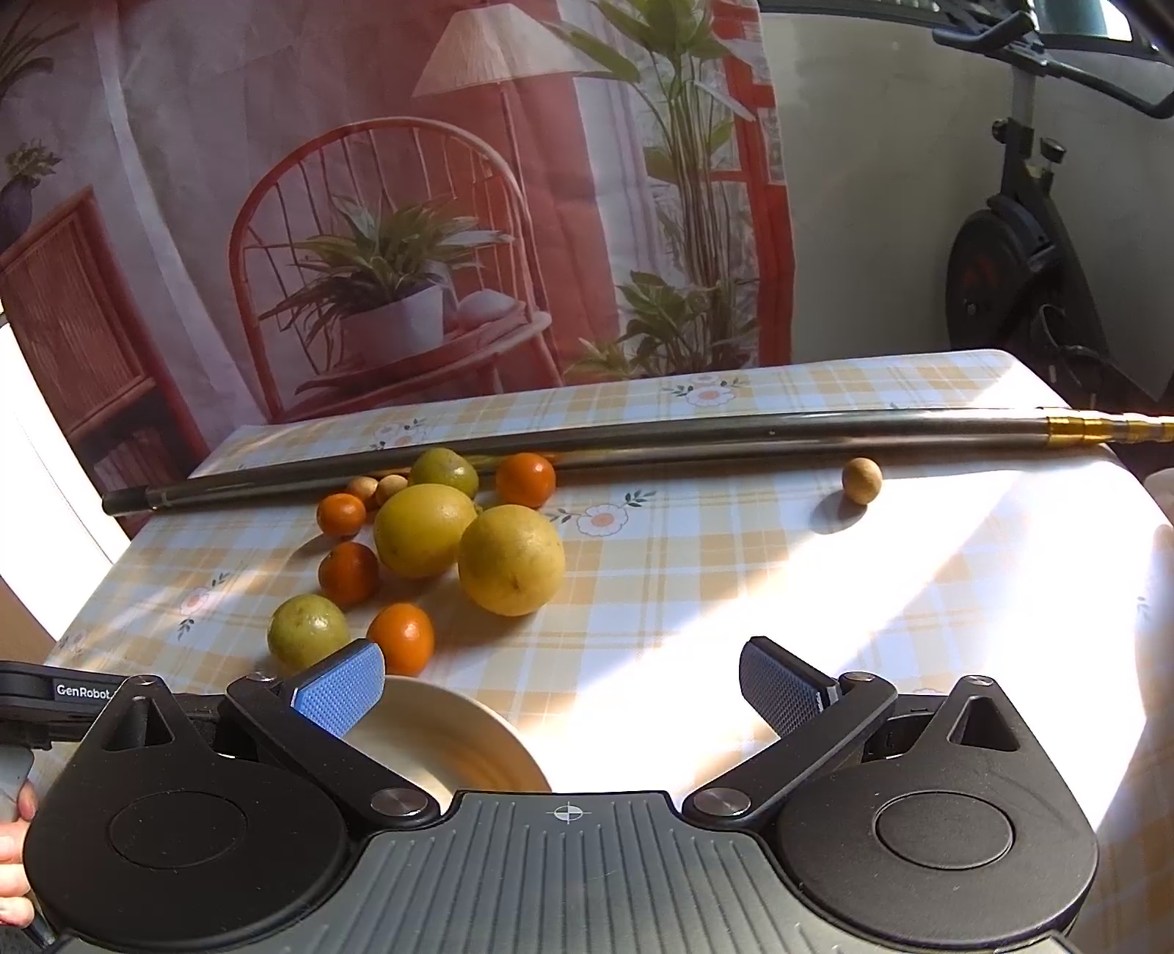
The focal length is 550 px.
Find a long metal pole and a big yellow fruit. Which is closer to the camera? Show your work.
Long metal pole: pixel (808, 432), depth ~ 32.5 cm
Big yellow fruit: pixel (511, 561), depth ~ 26.2 cm
Comparison: 26.2 < 32.5
Closer: big yellow fruit
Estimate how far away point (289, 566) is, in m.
0.368
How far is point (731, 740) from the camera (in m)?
0.210
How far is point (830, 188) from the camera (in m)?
1.024
